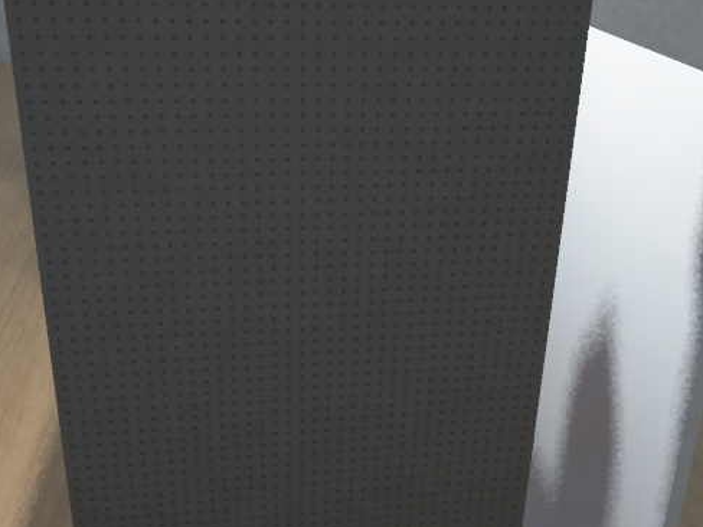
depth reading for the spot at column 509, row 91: 31.8 inches
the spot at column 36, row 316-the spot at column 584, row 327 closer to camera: the spot at column 584, row 327
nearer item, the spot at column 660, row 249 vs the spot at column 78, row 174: the spot at column 78, row 174
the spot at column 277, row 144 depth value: 31.5 inches
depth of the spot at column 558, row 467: 56.8 inches
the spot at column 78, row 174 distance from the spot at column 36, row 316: 67.7 inches
